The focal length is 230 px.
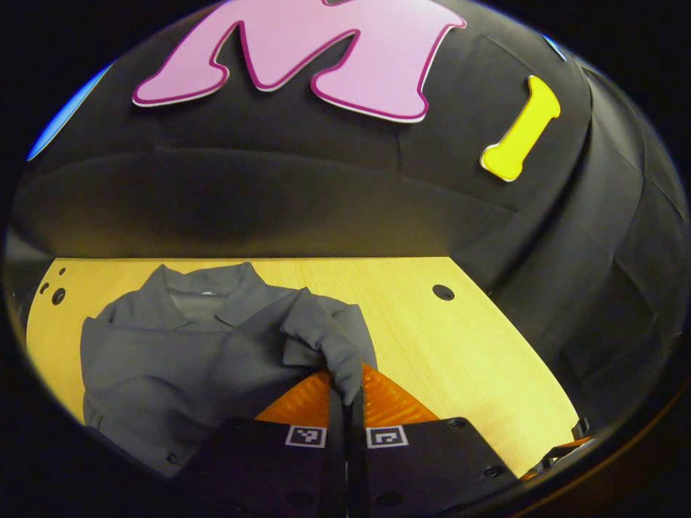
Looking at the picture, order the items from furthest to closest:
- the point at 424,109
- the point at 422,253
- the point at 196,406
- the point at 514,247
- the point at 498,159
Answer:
the point at 514,247 → the point at 422,253 → the point at 498,159 → the point at 424,109 → the point at 196,406

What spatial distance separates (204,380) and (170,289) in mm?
169

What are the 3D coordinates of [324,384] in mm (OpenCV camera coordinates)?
(-12, 80, 111)

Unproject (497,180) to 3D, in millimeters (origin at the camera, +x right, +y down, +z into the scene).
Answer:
(320, -191, 382)

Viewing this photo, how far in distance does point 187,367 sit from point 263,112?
0.346m

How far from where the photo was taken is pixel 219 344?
0.764 feet

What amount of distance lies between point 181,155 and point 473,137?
435mm

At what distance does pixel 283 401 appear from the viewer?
9.1 centimetres

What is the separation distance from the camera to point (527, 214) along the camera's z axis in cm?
51.2

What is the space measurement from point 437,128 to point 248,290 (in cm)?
39.9

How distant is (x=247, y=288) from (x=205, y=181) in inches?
7.43

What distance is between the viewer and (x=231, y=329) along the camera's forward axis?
261 mm

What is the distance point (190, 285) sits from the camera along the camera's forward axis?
0.293 meters

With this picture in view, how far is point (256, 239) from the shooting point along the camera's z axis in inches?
14.11

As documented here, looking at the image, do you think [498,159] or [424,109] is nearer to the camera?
[424,109]

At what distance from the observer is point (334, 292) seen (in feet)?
1.257

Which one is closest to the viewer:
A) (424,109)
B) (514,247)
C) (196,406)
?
(196,406)

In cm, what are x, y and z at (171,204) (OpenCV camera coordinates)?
(-24.8, -8.9, 25.2)

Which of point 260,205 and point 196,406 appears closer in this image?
point 196,406

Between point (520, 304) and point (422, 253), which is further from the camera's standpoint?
point (520, 304)

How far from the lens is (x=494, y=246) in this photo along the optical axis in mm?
588

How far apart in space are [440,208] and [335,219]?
20.9 cm

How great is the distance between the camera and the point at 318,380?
4.57 inches
